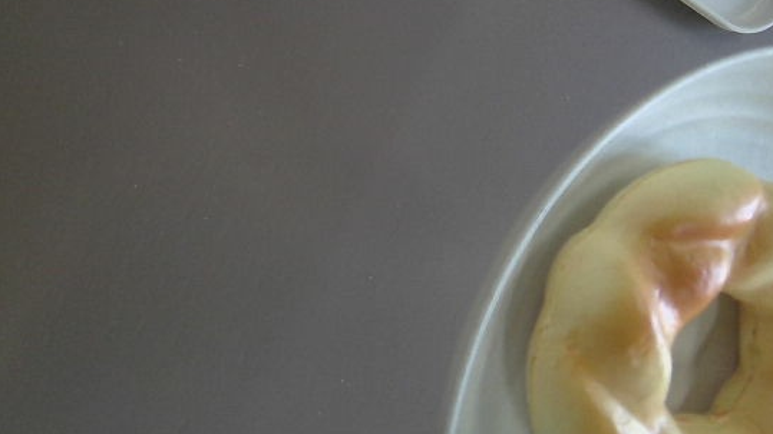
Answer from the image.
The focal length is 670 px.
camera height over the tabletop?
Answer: 31.6 cm
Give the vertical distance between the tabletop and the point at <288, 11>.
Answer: 0.0 cm
